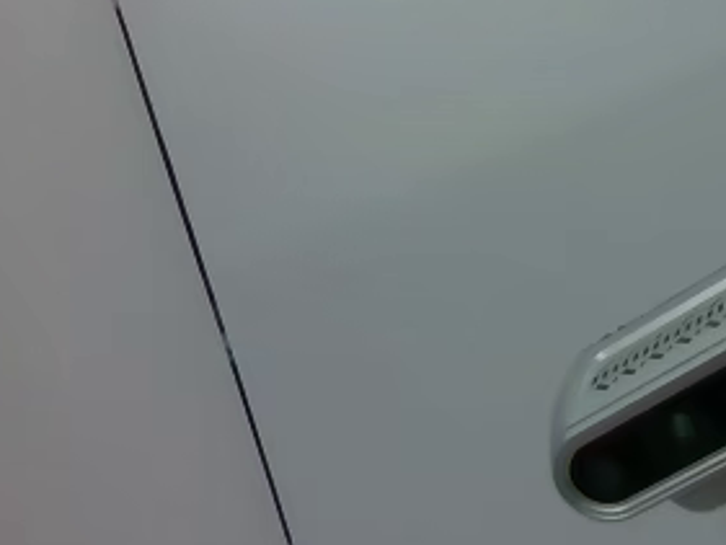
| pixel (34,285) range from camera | 96.9 centimeters |
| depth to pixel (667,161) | 102.6 centimeters |
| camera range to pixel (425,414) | 107.8 centimeters |
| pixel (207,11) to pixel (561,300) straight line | 36.6 centimeters |
